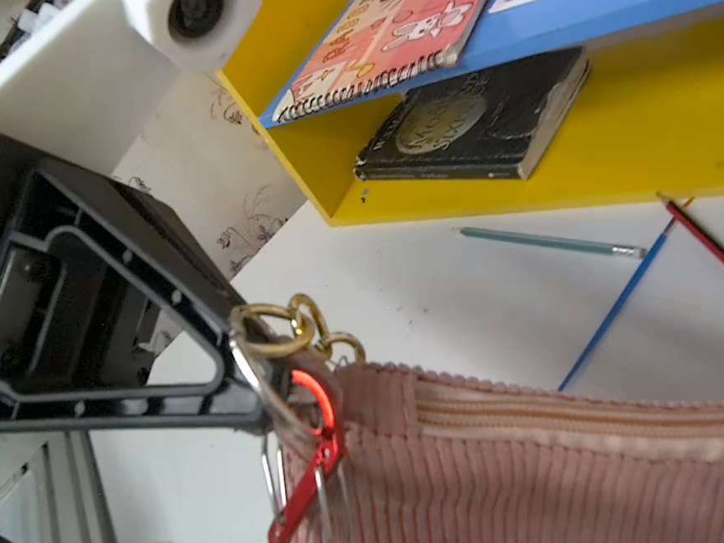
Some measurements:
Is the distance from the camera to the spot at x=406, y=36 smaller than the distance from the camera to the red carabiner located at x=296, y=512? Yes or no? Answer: no
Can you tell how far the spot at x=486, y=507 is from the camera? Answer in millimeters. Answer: 139 mm
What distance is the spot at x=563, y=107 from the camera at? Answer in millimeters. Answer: 504 mm
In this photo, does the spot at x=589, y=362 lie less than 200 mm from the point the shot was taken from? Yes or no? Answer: no
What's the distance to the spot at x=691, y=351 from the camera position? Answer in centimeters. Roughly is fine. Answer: 32 cm
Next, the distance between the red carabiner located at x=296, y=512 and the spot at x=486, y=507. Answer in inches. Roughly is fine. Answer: 2 in
